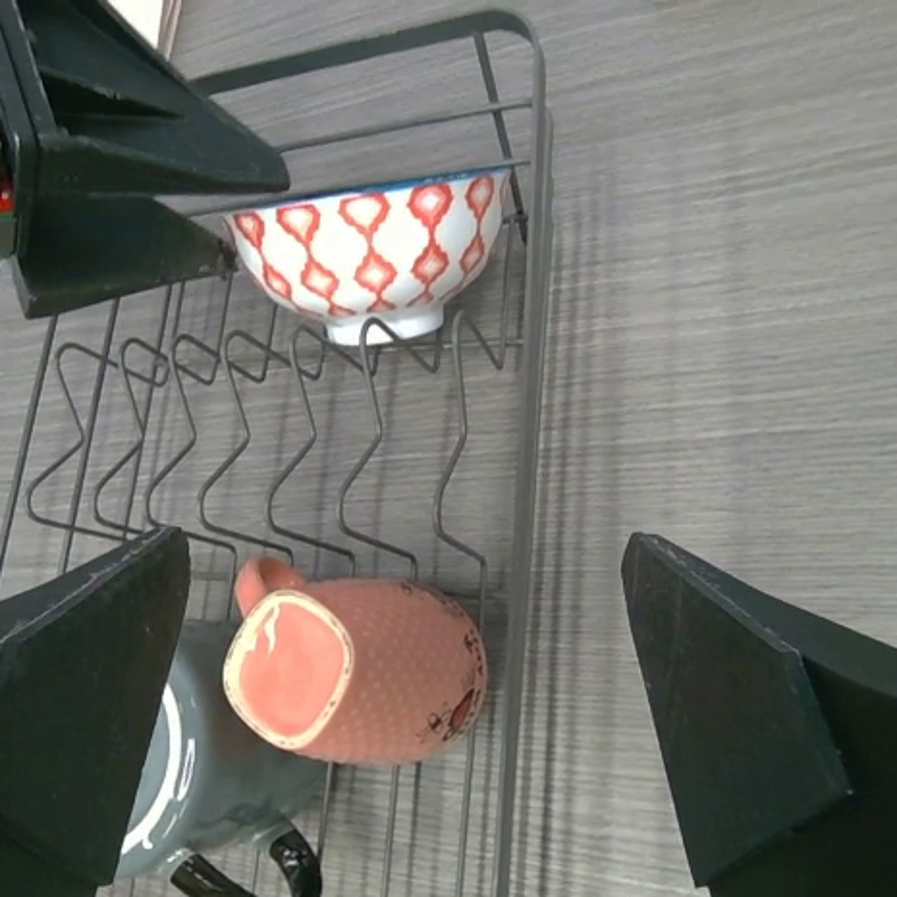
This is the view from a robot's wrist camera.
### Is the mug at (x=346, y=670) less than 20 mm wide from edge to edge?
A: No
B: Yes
A

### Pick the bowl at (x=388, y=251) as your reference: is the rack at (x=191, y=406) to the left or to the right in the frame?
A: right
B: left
B

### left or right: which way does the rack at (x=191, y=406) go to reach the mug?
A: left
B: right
B

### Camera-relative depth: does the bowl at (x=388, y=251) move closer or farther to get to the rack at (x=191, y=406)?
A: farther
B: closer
A

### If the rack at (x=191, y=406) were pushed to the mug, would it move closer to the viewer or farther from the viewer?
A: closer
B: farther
A

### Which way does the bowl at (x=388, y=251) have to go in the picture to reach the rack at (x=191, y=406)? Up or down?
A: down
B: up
A

